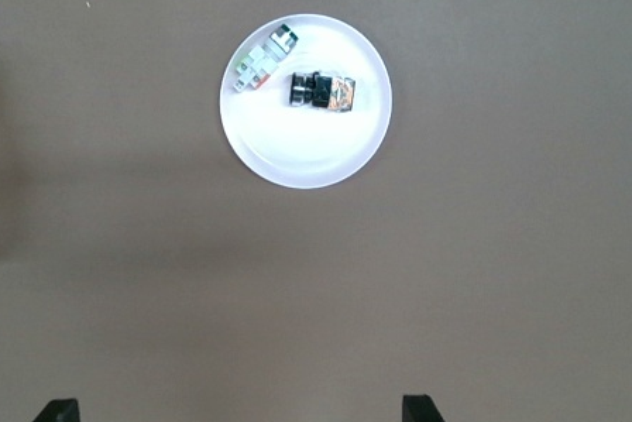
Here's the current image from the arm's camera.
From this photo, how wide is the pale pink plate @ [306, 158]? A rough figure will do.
19 cm or so.
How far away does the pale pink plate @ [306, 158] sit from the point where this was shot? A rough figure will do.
Depth: 61 cm.
